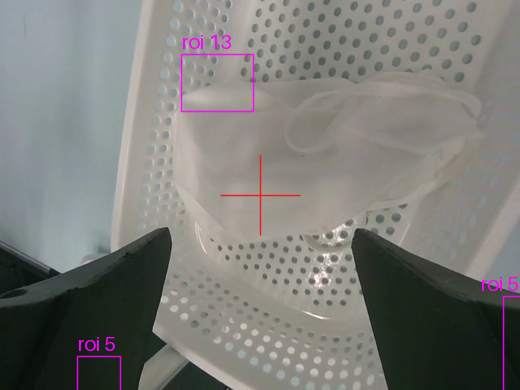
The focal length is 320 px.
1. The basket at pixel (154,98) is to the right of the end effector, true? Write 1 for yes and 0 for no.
0
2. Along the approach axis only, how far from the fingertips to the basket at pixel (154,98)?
124 mm.
